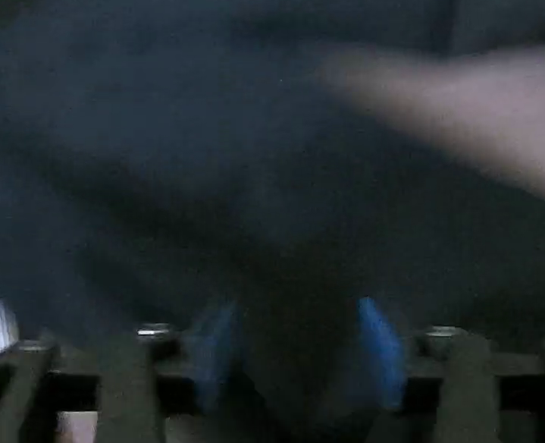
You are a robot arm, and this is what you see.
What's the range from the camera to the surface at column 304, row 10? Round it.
38 cm
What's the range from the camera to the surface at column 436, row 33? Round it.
35 cm
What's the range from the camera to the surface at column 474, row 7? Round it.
36 cm
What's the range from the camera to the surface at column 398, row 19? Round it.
36 cm
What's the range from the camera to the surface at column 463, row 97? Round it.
32 cm
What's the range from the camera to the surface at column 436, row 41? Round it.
35 cm
